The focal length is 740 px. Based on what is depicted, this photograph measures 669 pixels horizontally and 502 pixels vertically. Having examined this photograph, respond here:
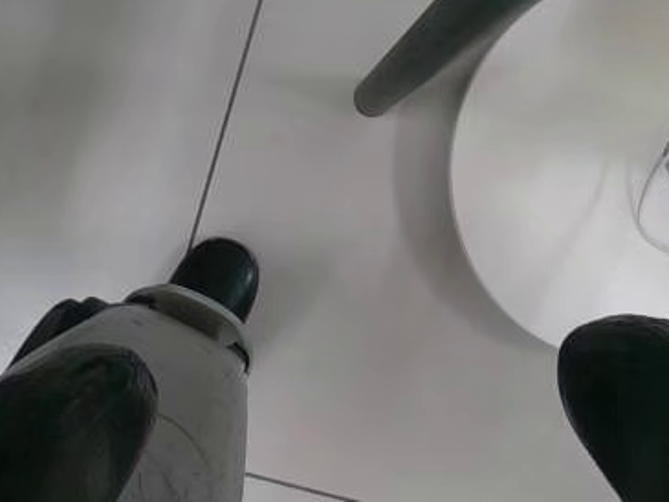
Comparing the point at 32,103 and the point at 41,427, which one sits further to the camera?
the point at 32,103

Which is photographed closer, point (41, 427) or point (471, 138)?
point (41, 427)

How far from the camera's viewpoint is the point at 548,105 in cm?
57.6

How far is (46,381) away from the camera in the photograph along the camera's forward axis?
82mm

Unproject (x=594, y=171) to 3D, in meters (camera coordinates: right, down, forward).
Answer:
(0.197, -0.060, 0.579)

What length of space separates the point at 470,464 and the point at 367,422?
0.097m

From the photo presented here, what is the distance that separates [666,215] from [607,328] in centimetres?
53.6

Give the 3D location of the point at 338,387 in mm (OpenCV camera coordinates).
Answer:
(3, 115, 619)

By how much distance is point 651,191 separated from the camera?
582 mm

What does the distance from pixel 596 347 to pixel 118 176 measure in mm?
537

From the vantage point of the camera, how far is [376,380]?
0.621 metres

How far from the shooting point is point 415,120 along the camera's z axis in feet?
1.985

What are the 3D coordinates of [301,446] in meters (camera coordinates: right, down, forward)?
(-0.028, 0.165, 0.619)

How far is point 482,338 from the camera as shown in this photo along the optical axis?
24.39 inches

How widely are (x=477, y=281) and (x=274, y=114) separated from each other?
0.699 feet

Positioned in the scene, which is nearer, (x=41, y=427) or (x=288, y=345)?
(x=41, y=427)

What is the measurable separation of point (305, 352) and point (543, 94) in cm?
27.5

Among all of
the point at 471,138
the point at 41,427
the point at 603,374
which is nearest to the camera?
the point at 41,427

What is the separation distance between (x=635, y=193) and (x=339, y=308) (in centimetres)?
24.5

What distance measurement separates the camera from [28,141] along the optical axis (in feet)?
1.899

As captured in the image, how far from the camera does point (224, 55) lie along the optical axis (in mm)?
595

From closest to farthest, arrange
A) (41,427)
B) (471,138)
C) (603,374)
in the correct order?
(41,427)
(603,374)
(471,138)

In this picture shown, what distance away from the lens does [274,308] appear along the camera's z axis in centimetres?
61.0
